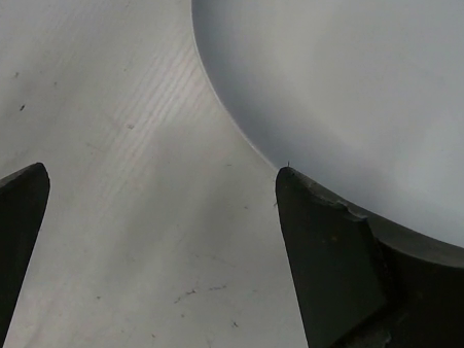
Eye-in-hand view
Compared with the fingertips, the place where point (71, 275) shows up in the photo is lower.
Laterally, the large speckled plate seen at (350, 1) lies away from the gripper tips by 10.4 cm right.
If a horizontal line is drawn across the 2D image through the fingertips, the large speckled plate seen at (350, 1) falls above it.
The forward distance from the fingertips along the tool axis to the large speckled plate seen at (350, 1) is 12.1 cm.
